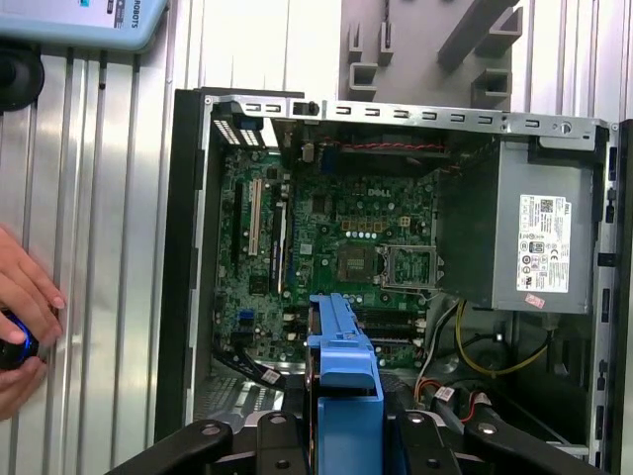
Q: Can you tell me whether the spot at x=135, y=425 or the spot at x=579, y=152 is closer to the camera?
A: the spot at x=579, y=152
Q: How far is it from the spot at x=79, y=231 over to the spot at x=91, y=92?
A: about 16.8 cm
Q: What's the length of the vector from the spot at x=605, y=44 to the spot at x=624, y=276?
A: about 34.8 cm
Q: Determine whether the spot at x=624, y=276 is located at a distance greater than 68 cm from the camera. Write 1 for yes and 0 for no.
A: 0
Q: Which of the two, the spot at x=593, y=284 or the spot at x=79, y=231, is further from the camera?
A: the spot at x=79, y=231
